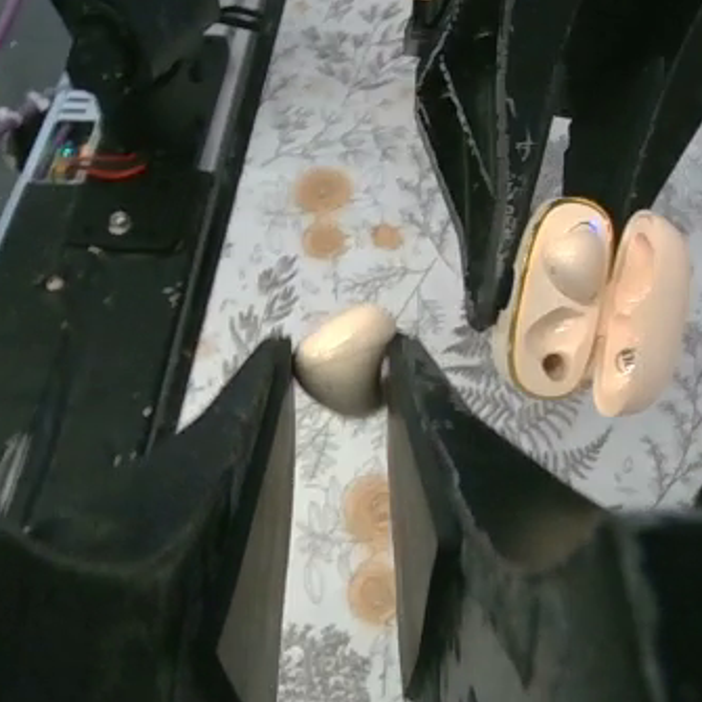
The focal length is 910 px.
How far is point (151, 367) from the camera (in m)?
0.51
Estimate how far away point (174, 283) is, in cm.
54.5
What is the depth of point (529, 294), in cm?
23.3
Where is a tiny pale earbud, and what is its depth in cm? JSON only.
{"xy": [340, 353], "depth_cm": 13.9}
